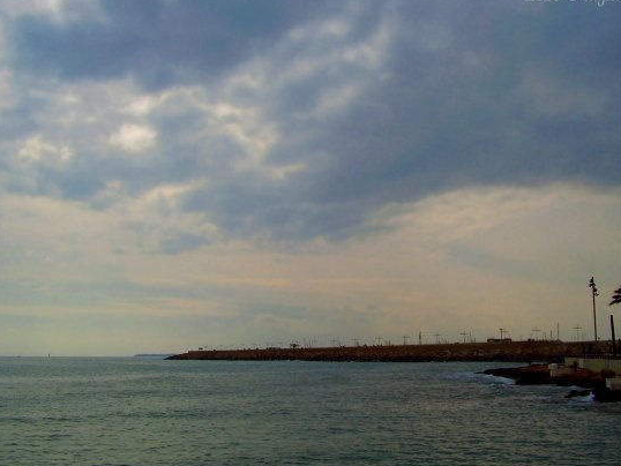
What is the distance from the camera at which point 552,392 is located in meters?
52.0

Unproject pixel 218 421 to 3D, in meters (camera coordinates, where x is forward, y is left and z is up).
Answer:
(38.49, 5.85, -12.06)

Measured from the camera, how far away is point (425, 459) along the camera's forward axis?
24.1 m

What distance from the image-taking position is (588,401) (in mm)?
42321

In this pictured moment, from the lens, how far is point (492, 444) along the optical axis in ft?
88.6

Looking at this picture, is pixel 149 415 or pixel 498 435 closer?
pixel 498 435

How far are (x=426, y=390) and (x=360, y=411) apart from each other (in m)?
18.6

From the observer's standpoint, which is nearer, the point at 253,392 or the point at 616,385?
the point at 616,385

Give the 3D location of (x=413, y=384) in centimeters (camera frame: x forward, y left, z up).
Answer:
(6776, -1170, -1719)

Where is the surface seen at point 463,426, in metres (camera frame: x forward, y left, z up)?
(33.16, -8.49, -10.73)

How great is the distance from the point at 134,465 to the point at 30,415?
77.3ft

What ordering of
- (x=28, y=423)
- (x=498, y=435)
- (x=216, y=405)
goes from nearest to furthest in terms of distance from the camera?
(x=498, y=435) → (x=28, y=423) → (x=216, y=405)

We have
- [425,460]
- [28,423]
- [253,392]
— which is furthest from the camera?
[253,392]

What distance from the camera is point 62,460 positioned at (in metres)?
26.2

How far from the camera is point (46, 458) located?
88.2ft

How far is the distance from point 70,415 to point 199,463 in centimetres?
2317

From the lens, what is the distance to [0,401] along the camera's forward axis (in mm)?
56376

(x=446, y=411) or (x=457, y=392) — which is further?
(x=457, y=392)

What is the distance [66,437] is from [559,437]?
83.6 feet

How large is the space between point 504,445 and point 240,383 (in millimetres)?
56279

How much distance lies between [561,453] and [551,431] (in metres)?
5.80

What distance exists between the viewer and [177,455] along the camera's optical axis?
87.9ft

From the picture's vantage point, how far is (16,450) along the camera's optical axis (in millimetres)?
28999
